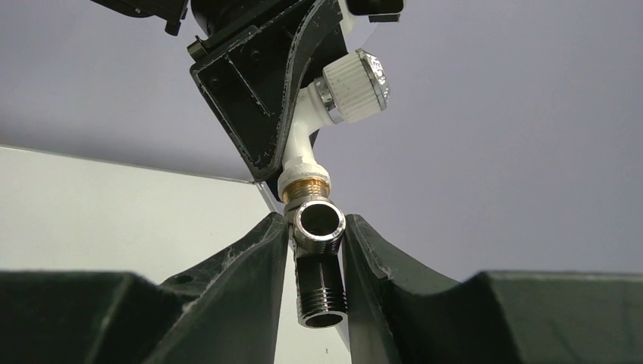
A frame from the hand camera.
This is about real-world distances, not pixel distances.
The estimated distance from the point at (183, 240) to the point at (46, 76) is three hundred eighty-three millimetres.
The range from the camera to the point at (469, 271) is six hundred seventy millimetres.
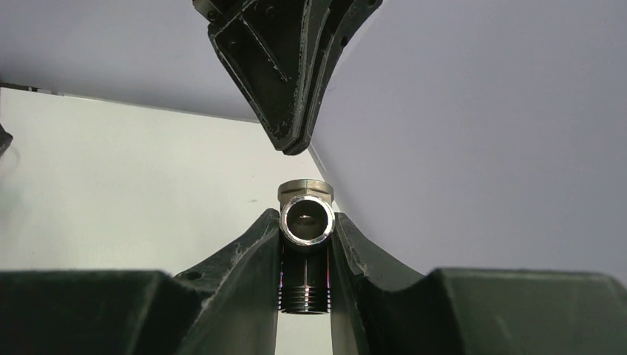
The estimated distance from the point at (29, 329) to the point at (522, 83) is seven hundred thirty-seven millimetres.
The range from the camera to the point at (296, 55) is one hundred seventy millimetres.
